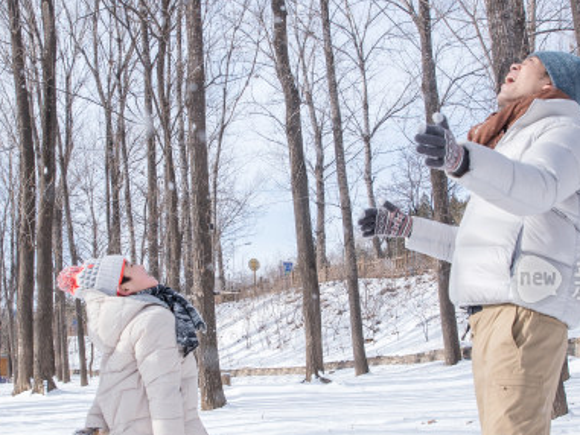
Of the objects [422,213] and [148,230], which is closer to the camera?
[148,230]

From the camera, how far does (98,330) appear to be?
273 centimetres

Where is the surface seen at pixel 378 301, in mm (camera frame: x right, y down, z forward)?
(3798, 3708, 29279)

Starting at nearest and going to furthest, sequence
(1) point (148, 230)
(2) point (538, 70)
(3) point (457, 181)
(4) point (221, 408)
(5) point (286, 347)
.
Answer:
1. (3) point (457, 181)
2. (2) point (538, 70)
3. (4) point (221, 408)
4. (1) point (148, 230)
5. (5) point (286, 347)

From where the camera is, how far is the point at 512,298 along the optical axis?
6.74ft

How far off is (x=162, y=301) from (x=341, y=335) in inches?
1018

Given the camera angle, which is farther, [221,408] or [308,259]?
[308,259]

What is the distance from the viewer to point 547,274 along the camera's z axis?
2.06 meters

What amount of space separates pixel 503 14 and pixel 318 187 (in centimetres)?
1158

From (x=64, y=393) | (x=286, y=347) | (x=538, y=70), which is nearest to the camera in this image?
(x=538, y=70)

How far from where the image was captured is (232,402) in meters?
9.23

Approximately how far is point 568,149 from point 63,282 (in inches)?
79.7

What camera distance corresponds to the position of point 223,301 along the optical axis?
38965mm

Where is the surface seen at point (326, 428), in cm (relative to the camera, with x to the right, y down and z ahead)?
(35, 203, 633)

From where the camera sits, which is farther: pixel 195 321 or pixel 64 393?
pixel 64 393

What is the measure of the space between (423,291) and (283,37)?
18.5 metres

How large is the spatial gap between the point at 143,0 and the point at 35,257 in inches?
262

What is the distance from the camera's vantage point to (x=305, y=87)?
1850cm

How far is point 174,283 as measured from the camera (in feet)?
27.5

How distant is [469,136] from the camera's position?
2498 mm

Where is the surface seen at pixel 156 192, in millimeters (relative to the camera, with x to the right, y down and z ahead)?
(-3207, -582, 15942)

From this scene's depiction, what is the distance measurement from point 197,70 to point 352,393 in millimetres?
5238

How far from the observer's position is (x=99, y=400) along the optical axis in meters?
2.71
